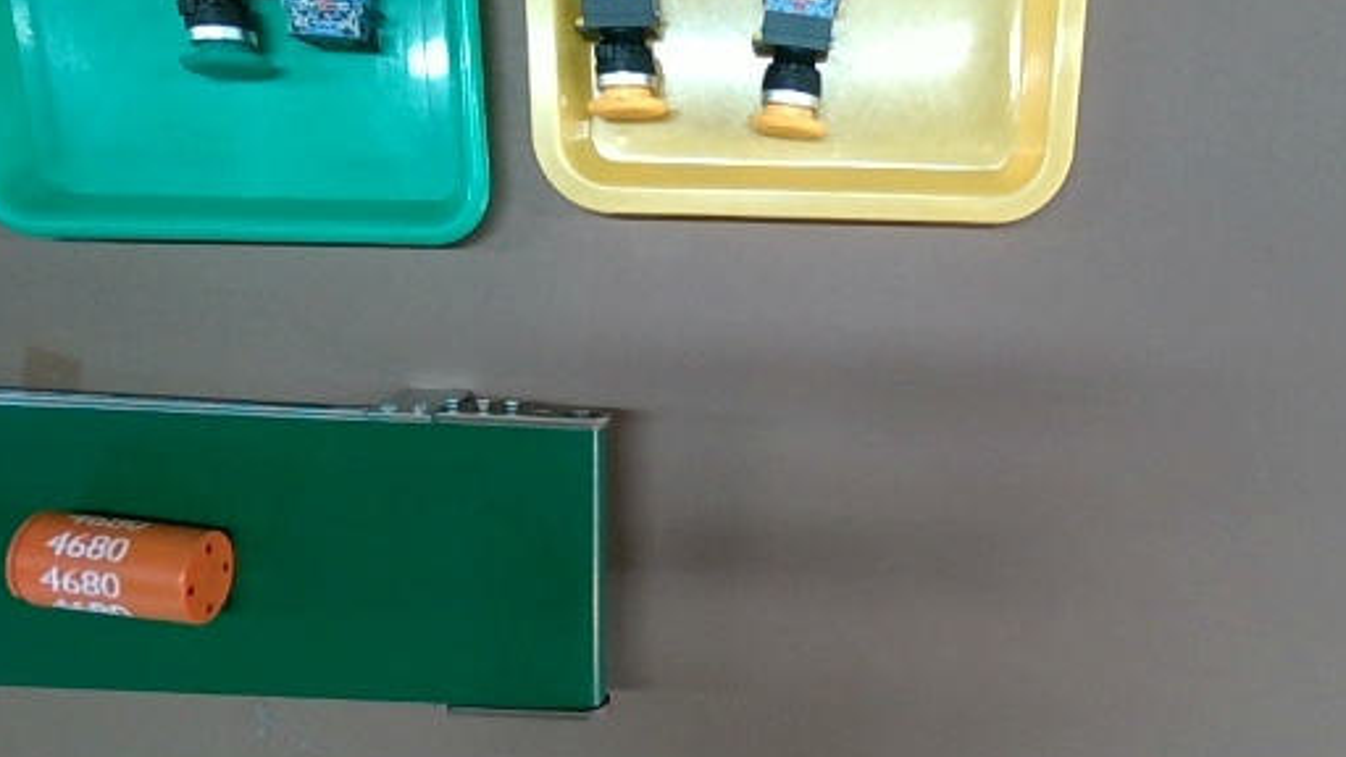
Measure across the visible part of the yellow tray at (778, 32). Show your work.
True size: about 26.4 cm
Endpoints: (529, 32), (1081, 32)
Apparent size = 1081 - 529 = 552 px
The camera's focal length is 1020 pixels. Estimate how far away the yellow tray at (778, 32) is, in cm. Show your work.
Depth = focal length * true size / apparent size = 1020 * 26.4 / 552 = 48.8 cm
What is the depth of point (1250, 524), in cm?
58.4
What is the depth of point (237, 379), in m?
0.548
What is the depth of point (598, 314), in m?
0.544
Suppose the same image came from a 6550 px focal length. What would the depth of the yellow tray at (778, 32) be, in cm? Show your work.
Depth = focal length * true size / apparent size = 6550 * 26.4 / 552 = 313.3 cm
